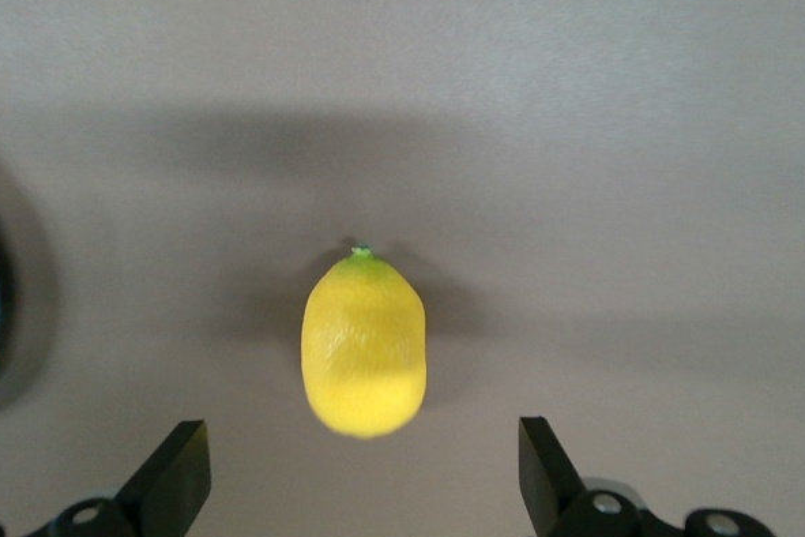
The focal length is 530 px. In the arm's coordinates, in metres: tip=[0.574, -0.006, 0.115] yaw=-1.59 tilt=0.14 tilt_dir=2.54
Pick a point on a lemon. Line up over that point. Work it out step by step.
Lemon: pixel (364, 322)
Going straight down, the gripper lands at: (384, 337)
Error right in the picture: about -0.008 m
Error up in the picture: about 0.006 m
Picture right, in the arm's axes = (cos(yaw), sin(yaw)) = (cos(-1.59), sin(-1.59)) = (-0.019, -1.000)
Picture up, in the arm's axes = (-sin(yaw), cos(yaw)) = (1.000, -0.019)
Move = error right * picture right + error up * picture up = -0.008 * (-0.019, -1.000) + 0.006 * (1.000, -0.019) = (0.006, 0.008) m
Goal = tip + move = (0.574, -0.006) + (0.006, 0.008) = (0.580, 0.002) m
Distance to move = sqrt(0.006^2 + 0.008^2) = 0.010 m
Lined up already (within 0.02 m)? 0.010 < 0.02, so yes
